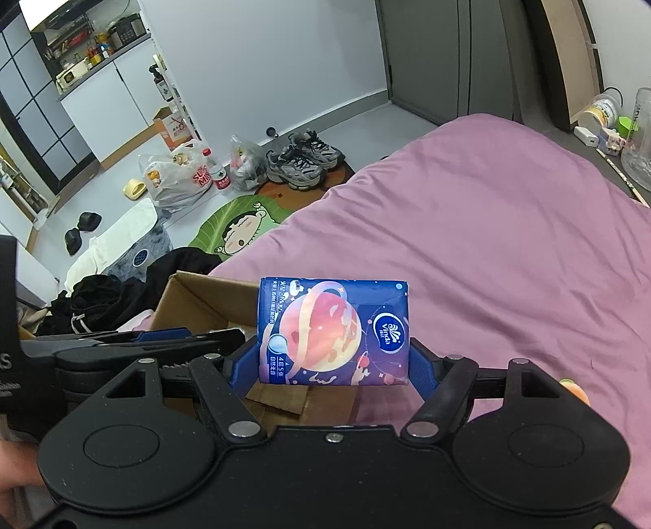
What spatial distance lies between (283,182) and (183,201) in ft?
1.50

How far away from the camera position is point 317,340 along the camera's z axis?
12.3 centimetres

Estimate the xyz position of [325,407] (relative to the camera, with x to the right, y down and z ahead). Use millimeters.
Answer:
(-6, 85, 172)

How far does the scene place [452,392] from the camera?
2.84 inches

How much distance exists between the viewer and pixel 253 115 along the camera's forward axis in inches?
44.08

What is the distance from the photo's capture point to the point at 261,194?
113.0 cm

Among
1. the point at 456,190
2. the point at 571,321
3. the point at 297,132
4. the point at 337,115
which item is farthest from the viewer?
the point at 337,115

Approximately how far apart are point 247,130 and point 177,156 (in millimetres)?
335

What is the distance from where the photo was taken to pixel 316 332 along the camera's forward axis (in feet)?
0.41

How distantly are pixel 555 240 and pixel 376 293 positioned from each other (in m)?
0.27

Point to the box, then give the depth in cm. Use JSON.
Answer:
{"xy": [191, 297], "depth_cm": 25.8}

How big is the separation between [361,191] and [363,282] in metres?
0.26

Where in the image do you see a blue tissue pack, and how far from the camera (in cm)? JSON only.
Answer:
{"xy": [334, 330], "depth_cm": 12.4}

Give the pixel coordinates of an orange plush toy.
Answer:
[574, 389]

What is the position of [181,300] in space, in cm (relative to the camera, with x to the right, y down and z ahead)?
(-13.7, 2.9, 24.6)

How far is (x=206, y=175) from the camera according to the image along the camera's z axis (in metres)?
1.20

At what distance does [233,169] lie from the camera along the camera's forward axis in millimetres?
1116

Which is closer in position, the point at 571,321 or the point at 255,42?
the point at 571,321

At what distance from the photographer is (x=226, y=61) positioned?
0.90 metres

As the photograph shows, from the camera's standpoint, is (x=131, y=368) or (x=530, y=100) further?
(x=530, y=100)
